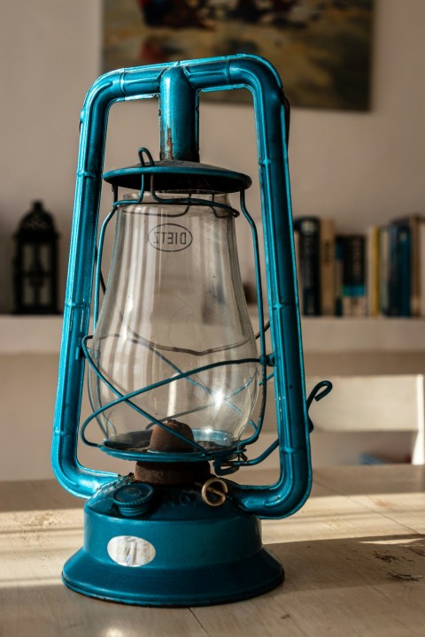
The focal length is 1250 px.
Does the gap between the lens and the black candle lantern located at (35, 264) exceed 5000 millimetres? Nope
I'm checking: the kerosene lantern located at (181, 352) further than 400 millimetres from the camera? Yep
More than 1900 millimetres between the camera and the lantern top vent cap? Nope
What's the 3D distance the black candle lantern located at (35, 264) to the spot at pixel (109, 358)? 1404 millimetres
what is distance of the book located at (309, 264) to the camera 2315 millimetres
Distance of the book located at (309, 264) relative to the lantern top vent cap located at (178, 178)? 1501 millimetres
